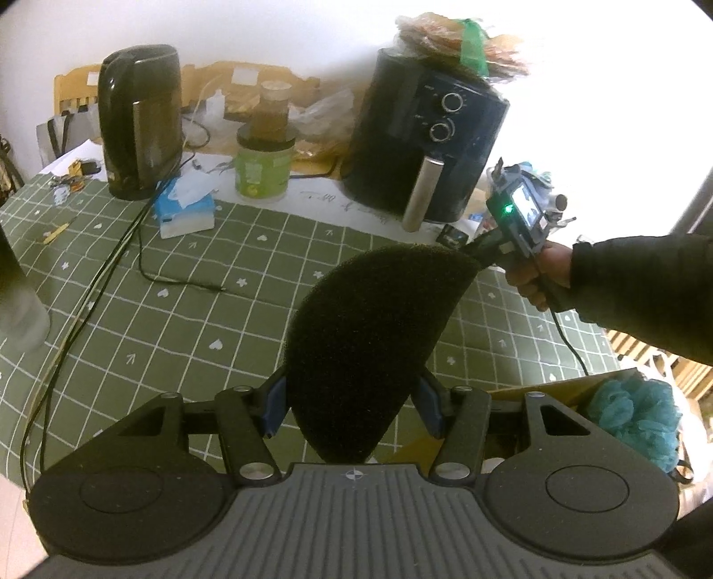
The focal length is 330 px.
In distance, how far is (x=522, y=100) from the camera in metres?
0.669

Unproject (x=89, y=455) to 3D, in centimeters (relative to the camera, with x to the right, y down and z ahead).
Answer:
(-5.8, 3.5, 4.9)

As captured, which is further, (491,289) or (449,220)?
(449,220)

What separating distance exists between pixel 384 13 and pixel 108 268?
779 millimetres

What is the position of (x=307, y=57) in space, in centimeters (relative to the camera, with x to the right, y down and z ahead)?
(-11.5, -59.9, 66.9)

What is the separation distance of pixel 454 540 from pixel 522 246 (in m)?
0.359

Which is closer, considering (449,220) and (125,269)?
(125,269)

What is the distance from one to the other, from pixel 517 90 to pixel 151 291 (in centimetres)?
89.7

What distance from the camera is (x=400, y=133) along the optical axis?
46.2cm

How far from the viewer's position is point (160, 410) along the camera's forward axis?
77 millimetres

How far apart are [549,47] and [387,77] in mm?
544

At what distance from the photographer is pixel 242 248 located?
17.42 inches

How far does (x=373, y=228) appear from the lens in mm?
545

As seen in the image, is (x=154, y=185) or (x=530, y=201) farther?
(x=154, y=185)

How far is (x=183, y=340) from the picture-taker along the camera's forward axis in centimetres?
33.2

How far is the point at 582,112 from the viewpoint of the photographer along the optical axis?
0.642 metres

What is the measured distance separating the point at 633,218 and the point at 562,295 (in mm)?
885

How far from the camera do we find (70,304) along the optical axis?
30.9 centimetres

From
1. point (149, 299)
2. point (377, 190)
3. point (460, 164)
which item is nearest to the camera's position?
point (149, 299)

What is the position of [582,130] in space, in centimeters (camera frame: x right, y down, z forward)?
(64.1, -46.3, 67.7)

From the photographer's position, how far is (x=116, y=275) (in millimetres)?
358

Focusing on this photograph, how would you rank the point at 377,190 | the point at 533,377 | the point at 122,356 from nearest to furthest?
the point at 122,356 < the point at 533,377 < the point at 377,190

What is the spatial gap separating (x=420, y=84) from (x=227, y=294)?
1.294 feet
